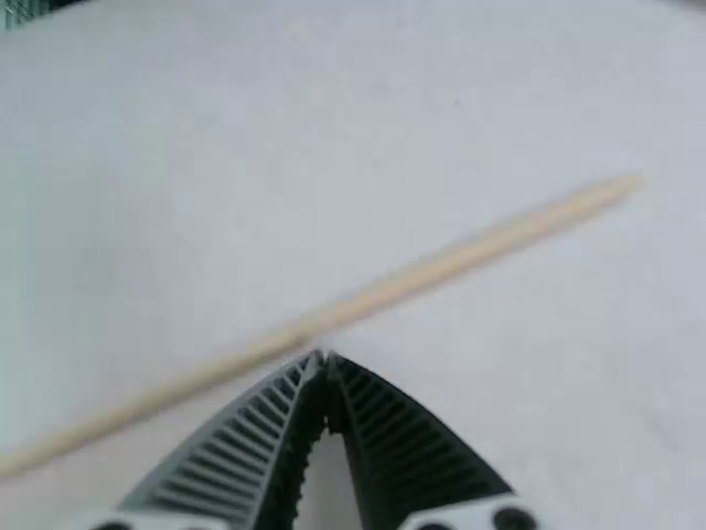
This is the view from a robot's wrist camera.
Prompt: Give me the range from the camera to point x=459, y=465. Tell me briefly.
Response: Looks like 8.8 centimeters.

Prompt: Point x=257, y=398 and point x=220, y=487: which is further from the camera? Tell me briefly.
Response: Point x=257, y=398 sits farther back.

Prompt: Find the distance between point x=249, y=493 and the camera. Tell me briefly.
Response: It's 8.3 centimeters away.

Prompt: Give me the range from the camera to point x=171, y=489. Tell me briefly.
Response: That's 8.3 centimeters.

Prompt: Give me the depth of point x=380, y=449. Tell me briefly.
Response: 9.4 centimeters or so.

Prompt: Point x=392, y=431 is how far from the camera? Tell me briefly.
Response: It's about 9.8 centimeters away.

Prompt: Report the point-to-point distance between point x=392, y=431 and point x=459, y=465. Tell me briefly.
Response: I get 1.5 centimeters.

